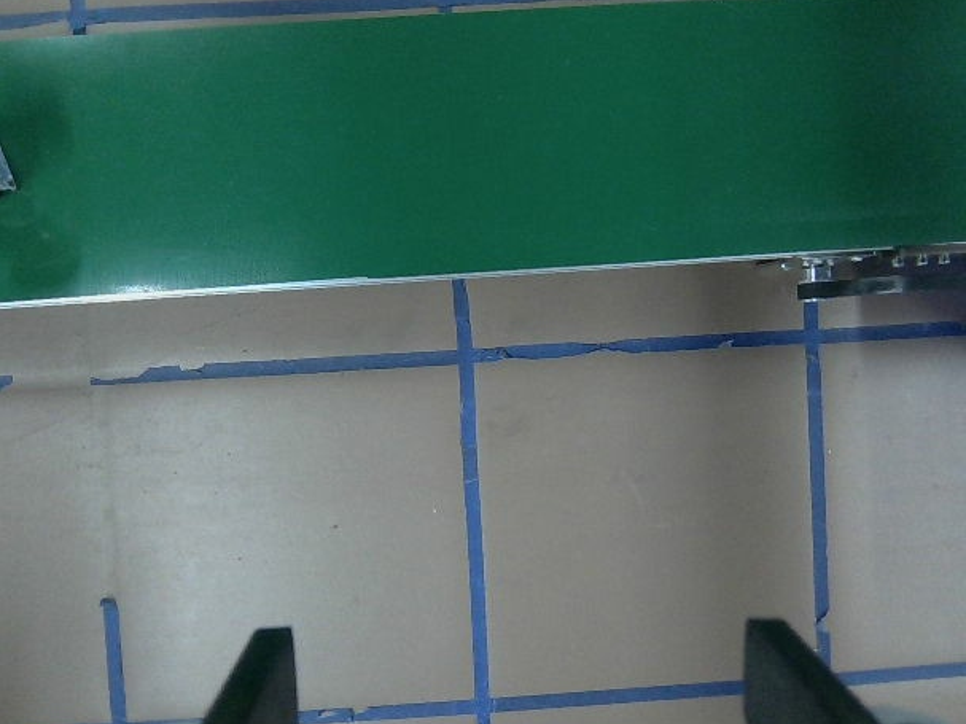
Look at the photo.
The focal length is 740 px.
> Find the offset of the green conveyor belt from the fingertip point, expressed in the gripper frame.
left 151 millimetres, then up 150 millimetres, then forward 281 millimetres
